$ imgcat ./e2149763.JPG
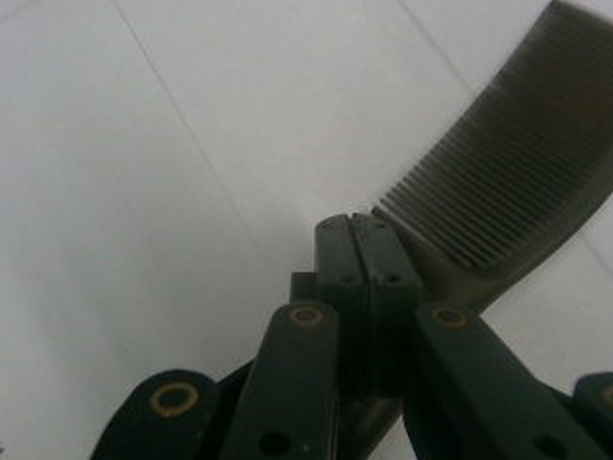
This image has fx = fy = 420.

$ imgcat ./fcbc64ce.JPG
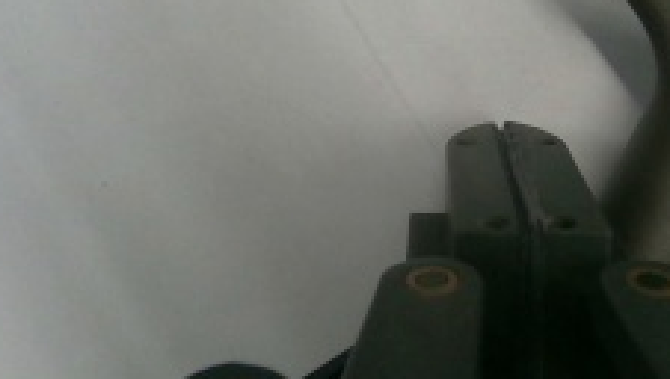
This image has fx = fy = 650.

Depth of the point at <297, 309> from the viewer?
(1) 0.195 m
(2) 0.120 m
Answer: (2) 0.120 m
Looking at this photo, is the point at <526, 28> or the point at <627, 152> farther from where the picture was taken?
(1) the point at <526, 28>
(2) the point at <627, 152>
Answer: (1) the point at <526, 28>
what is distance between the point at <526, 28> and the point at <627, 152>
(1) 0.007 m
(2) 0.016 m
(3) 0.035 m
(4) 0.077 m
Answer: (3) 0.035 m
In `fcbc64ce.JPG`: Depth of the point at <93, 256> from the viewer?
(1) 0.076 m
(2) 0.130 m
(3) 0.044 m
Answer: (2) 0.130 m
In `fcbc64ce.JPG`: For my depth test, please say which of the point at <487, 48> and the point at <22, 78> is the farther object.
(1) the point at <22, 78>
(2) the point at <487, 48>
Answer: (1) the point at <22, 78>
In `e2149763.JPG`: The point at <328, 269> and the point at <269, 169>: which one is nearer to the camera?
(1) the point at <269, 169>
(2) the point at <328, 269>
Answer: (2) the point at <328, 269>
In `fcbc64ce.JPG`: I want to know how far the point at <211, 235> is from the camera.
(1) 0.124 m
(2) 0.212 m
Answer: (1) 0.124 m
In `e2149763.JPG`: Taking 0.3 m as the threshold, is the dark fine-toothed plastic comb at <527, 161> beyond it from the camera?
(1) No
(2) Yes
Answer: (1) No
